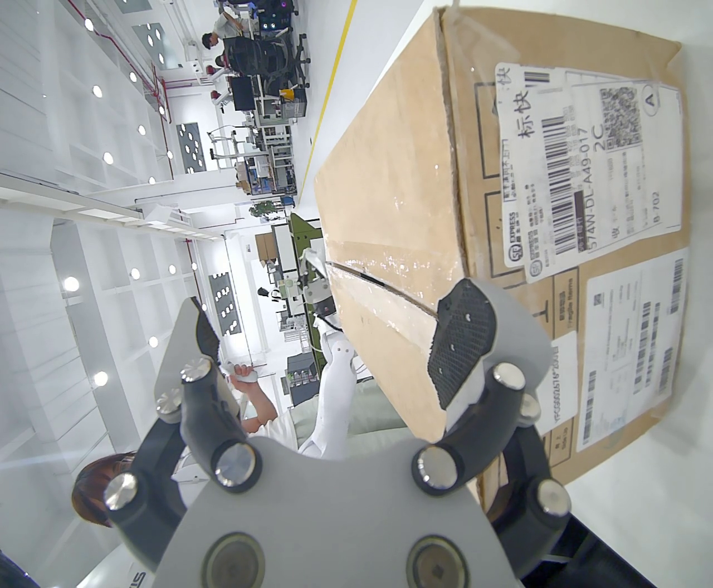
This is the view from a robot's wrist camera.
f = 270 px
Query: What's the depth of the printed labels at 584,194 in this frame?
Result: About 0.10 metres.
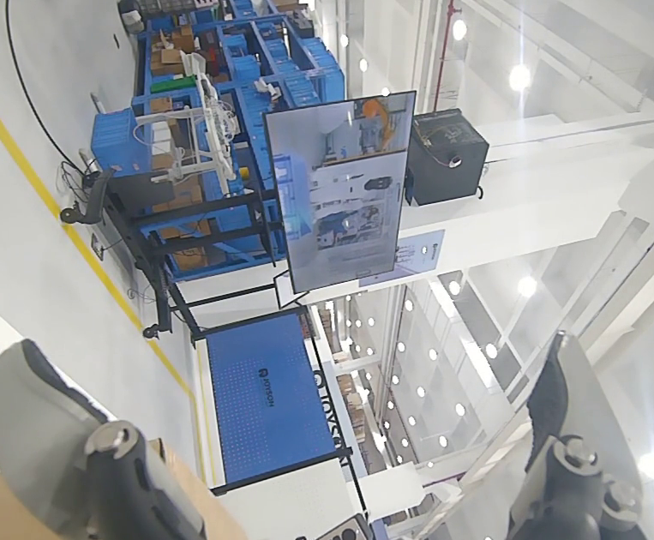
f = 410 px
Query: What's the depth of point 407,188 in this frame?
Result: About 3.47 metres.
